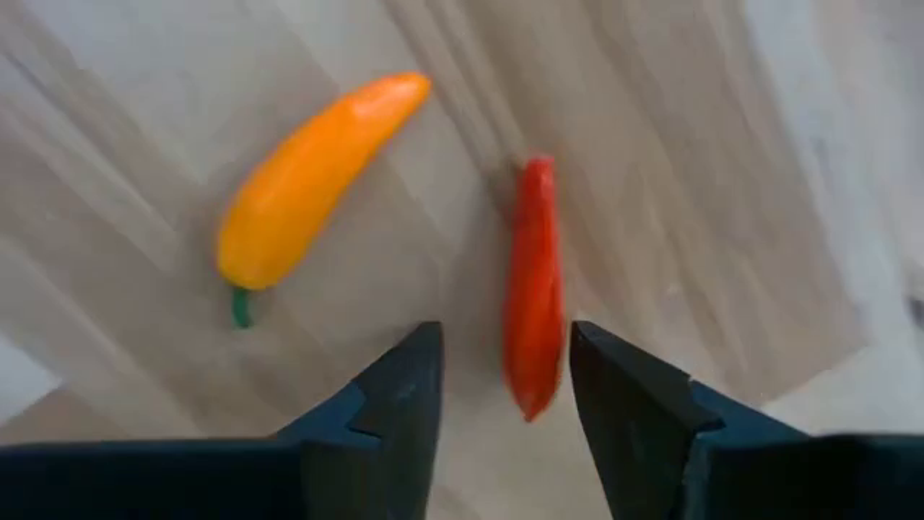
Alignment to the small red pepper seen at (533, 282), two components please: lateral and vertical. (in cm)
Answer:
right: 0.3 centimetres, up: 1.7 centimetres
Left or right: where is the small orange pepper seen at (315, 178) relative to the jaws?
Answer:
left
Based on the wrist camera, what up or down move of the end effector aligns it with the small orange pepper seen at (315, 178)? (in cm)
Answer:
up: 4.0 centimetres
